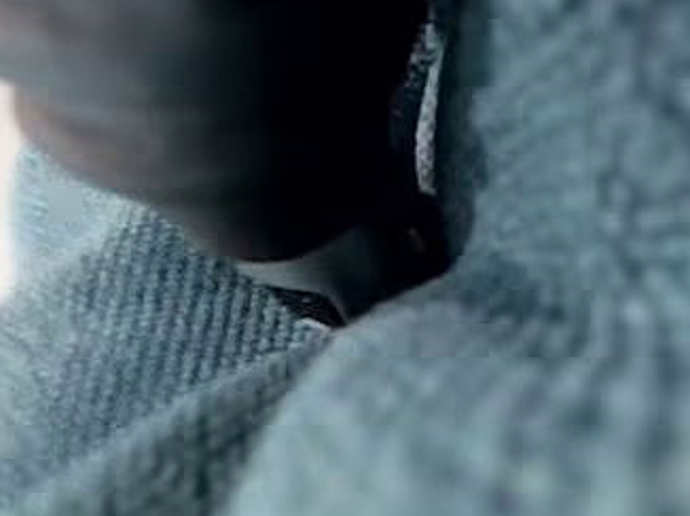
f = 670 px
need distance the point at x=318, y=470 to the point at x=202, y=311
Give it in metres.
0.026 m

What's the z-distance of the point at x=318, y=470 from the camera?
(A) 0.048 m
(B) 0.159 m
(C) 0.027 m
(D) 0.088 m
(D)

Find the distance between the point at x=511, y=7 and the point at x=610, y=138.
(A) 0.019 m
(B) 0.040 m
(A)

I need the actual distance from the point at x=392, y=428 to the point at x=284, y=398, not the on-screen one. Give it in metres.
0.016 m

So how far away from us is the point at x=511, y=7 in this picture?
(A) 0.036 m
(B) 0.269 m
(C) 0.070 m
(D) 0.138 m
(C)

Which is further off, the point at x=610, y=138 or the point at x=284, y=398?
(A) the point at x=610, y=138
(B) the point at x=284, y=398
(B)

